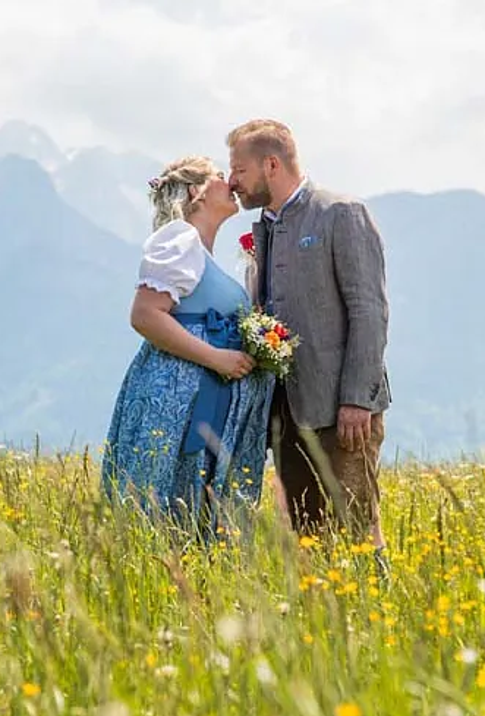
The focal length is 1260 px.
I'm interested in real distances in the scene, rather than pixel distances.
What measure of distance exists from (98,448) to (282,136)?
2221mm

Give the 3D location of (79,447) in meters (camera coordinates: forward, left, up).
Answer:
(8.18, 1.06, -0.58)

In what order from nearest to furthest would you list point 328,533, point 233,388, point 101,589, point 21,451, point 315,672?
point 315,672, point 101,589, point 328,533, point 233,388, point 21,451

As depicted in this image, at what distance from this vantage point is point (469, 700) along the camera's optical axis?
2.99 meters

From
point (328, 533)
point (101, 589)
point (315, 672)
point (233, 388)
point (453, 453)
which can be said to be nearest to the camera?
point (315, 672)

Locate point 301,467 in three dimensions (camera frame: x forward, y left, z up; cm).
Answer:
(666, -31, -58)

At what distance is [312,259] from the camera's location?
6354mm

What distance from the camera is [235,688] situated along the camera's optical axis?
2.82 metres

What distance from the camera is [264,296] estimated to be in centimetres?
675

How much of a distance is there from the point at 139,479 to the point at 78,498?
0.35m

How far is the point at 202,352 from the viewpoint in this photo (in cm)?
618

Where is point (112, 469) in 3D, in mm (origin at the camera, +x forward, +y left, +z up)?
(6646, 688, -587)

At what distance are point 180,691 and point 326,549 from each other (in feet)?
9.13

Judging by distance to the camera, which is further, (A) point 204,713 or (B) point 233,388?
(B) point 233,388

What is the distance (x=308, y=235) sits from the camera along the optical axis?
20.9ft

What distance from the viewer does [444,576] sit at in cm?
419

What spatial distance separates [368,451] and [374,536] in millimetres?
444

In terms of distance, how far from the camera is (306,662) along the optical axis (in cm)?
313

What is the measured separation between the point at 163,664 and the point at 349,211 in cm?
351

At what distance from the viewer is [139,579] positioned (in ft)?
15.3

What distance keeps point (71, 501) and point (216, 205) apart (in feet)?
6.71

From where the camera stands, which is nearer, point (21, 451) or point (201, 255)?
point (201, 255)
